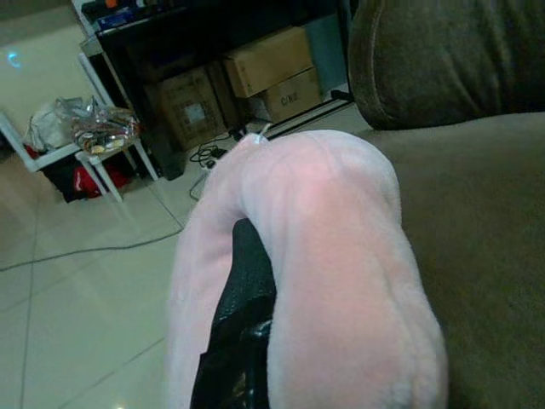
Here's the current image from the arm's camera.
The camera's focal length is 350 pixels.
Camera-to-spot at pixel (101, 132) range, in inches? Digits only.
58.8

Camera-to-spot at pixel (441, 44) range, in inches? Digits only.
20.4

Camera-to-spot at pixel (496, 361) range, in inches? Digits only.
8.7

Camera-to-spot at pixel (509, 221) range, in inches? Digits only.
11.9

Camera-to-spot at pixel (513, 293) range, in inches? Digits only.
9.8

